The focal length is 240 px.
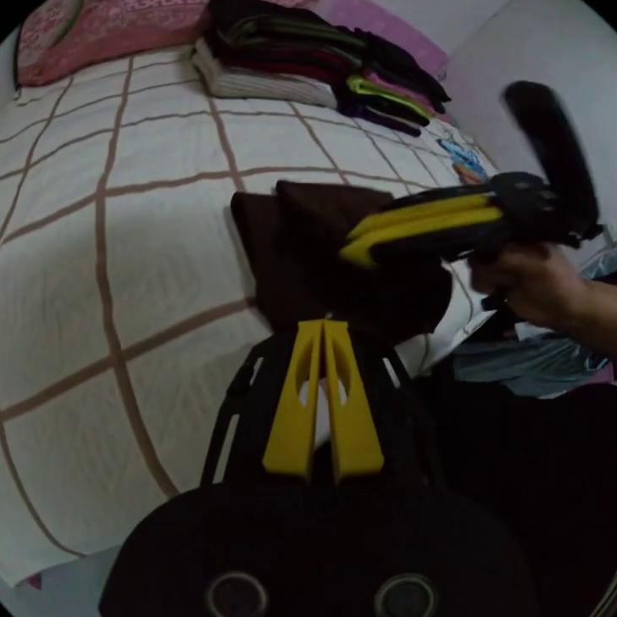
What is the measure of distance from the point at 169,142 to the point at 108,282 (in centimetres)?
29.0

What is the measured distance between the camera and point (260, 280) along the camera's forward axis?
0.283 m

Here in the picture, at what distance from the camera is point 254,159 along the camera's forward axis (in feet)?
1.267

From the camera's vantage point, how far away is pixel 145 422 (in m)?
0.199

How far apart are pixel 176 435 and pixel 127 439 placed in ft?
0.192

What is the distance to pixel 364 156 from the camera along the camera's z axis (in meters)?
0.535

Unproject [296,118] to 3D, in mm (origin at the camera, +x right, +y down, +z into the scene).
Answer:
(-34, -487, 500)

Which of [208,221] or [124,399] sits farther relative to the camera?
[208,221]

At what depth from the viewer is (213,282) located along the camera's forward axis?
0.279 m

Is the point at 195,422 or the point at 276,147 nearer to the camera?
the point at 195,422

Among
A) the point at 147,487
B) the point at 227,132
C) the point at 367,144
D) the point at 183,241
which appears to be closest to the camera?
the point at 147,487

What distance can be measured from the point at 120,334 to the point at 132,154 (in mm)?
317

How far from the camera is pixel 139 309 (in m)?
0.234

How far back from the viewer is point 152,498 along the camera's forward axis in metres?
0.170

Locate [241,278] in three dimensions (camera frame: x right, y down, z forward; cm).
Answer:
(-8.5, -3.9, 29.5)

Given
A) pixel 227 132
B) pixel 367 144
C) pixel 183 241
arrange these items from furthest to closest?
pixel 367 144
pixel 227 132
pixel 183 241

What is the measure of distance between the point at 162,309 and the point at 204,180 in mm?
222

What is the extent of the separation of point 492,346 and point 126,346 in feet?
3.909

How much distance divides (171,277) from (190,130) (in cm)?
33.7

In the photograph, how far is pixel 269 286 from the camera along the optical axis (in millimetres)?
286

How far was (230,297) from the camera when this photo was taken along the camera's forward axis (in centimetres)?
27.9

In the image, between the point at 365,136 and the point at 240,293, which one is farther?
the point at 365,136

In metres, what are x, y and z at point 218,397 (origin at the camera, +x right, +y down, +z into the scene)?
(-0.099, 0.094, 0.236)
